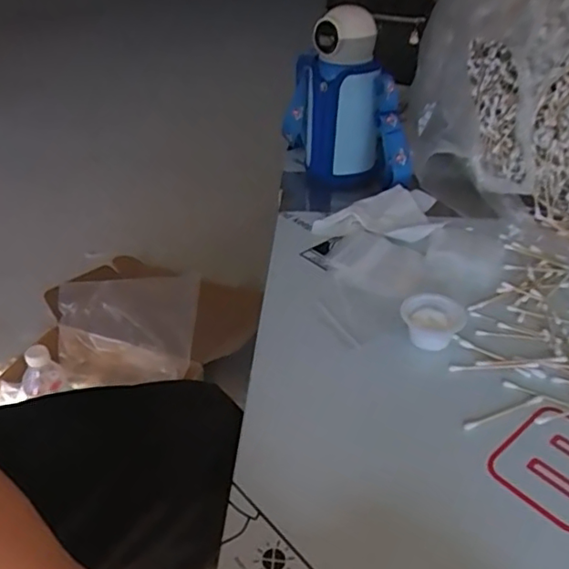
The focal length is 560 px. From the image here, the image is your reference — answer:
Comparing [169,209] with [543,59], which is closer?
[543,59]

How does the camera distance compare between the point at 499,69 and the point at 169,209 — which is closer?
the point at 499,69

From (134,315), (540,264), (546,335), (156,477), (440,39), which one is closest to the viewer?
(156,477)

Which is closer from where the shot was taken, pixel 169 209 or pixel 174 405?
pixel 174 405

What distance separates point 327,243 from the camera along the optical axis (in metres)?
0.628

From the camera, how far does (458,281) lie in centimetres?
54.6

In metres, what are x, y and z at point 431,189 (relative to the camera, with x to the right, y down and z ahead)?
(0.176, -0.114, 0.673)

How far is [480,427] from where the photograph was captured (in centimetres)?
41.9

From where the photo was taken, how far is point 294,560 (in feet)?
1.127

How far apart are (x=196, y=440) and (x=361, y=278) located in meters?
0.230

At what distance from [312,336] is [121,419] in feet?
0.586

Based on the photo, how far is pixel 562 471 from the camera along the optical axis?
15.32 inches

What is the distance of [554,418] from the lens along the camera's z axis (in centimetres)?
42.5

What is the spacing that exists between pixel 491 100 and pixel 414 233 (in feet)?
0.639

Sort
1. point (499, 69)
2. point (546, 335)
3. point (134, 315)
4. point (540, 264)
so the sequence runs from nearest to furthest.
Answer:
point (546, 335) → point (540, 264) → point (499, 69) → point (134, 315)

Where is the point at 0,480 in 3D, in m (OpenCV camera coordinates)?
(-0.130, 0.090, 0.259)

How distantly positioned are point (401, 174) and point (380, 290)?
0.225 metres

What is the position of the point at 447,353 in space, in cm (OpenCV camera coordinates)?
(13.8, 5.8, 47.9)

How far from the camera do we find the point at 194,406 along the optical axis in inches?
17.24

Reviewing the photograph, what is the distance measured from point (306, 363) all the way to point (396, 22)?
0.781 meters

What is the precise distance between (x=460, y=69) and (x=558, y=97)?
12.5 cm

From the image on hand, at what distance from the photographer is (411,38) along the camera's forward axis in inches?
40.04

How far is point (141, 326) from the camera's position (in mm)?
1046
